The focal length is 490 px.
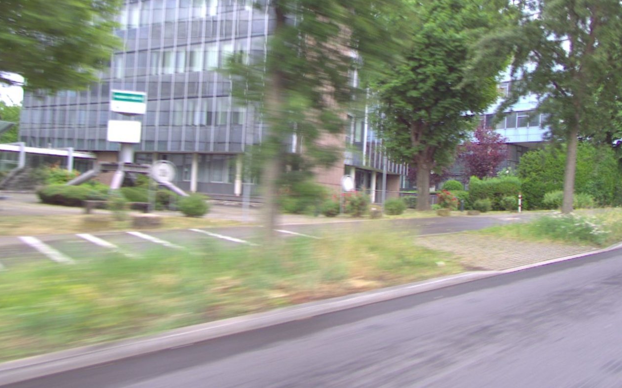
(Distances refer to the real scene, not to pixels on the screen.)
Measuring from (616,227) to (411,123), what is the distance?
37.1 ft

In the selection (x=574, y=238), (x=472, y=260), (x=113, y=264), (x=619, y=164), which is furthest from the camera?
(x=619, y=164)

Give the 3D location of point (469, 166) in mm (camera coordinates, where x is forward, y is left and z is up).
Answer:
(49908, -15561, 2683)

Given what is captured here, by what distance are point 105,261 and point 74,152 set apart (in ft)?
112

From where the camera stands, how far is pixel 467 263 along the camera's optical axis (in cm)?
972

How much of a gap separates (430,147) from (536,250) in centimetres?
1356

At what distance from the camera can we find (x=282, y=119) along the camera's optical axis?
6795 mm

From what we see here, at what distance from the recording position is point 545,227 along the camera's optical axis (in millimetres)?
15031

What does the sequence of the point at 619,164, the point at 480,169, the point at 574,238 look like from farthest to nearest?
1. the point at 480,169
2. the point at 619,164
3. the point at 574,238

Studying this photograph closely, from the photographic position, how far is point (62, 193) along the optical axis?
19.9m

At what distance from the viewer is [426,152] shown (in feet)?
81.6

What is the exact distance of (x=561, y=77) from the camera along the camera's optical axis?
54.2ft

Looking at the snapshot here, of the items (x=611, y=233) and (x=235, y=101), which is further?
(x=611, y=233)

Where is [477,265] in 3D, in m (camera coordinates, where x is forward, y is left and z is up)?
(9.54, -3.12, -1.30)

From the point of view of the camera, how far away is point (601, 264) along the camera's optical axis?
1042 centimetres

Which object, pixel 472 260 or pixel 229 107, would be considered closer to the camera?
pixel 229 107

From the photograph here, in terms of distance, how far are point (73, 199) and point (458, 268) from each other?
1667 cm

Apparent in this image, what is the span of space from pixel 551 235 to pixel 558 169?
25435 mm

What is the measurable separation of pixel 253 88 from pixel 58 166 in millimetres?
37892

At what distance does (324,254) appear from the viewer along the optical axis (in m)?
7.47

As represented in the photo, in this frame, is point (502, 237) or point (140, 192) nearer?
point (502, 237)

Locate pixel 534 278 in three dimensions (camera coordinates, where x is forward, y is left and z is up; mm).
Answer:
(8618, -3752, -1379)

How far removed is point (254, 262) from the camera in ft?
22.9
